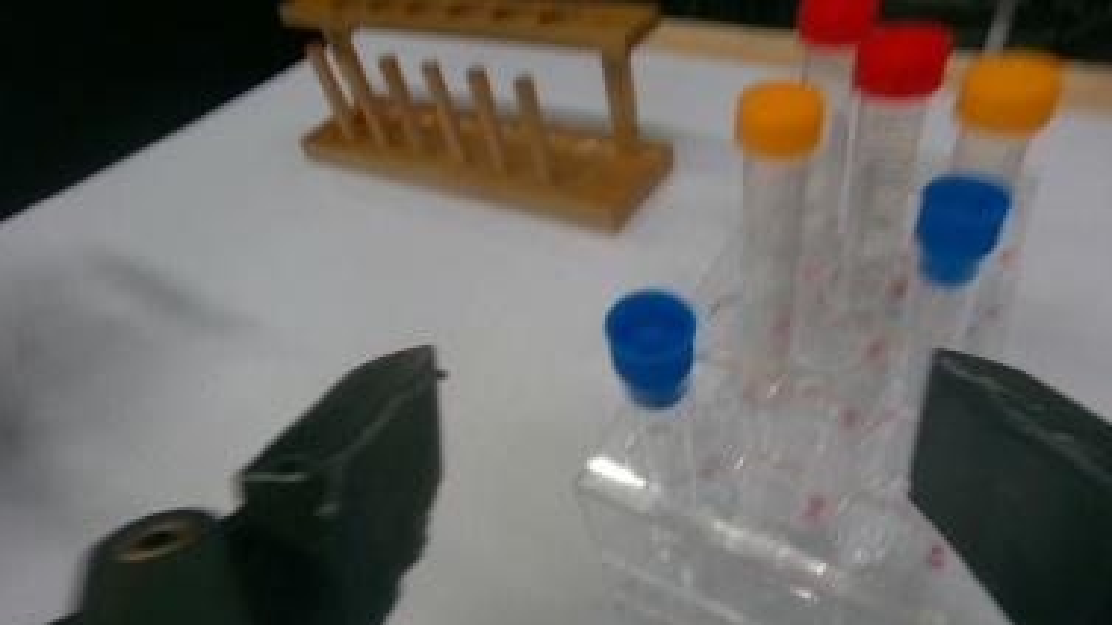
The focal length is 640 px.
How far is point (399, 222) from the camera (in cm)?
36.0
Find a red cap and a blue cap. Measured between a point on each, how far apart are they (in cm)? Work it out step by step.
Red cap: at (901, 51), depth: about 15.0 cm
Blue cap: at (650, 319), depth: about 11.6 cm
Difference in the image plane: about 8.9 cm
Depth difference = 15.0 - 11.6 = 3.4 cm
Total distance = sqrt(difference in the image plane^2 + depth difference^2) = sqrt(8.9^2 + 3.4^2) = 9.5 cm
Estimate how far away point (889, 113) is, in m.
0.157
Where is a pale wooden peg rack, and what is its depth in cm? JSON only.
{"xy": [576, 172], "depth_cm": 34.2}
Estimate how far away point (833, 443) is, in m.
0.148
